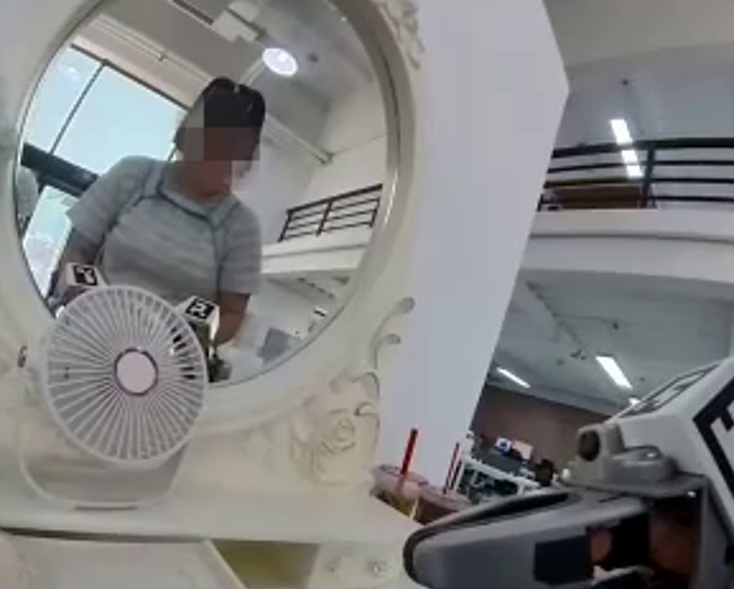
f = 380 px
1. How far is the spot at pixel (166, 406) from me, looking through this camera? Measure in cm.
Estimated at 31.3 cm.
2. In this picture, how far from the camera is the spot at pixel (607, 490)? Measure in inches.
5.6 in or so.
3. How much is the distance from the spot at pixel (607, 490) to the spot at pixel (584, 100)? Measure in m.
That's roughly 5.431 m.
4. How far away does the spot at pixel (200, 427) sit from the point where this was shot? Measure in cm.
Close to 39.9 cm.
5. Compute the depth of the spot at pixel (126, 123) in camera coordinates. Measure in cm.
41.3 cm or so.
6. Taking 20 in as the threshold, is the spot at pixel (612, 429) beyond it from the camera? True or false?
false
